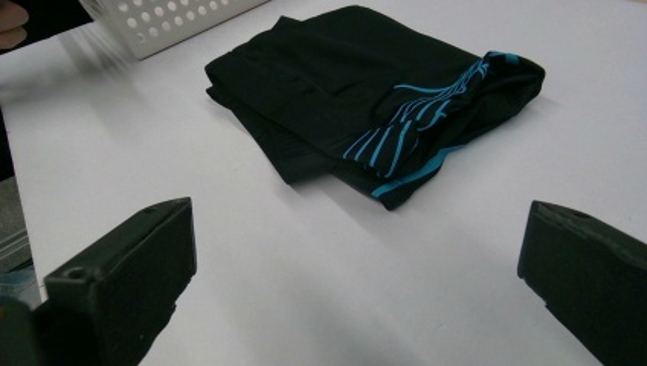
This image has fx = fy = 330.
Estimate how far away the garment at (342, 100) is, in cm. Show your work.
True size ≈ 19.9 cm
Edge pixels: (213, 60), (470, 140)
Apparent size = sqrt((470 - 213)^2 + (140 - 60)^2) = 269 px
Distance = focal length * true size / apparent size = 330 * 19.9 / 269 = 24.4 cm
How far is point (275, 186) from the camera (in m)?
0.215
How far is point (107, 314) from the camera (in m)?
0.058
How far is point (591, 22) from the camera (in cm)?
28.1
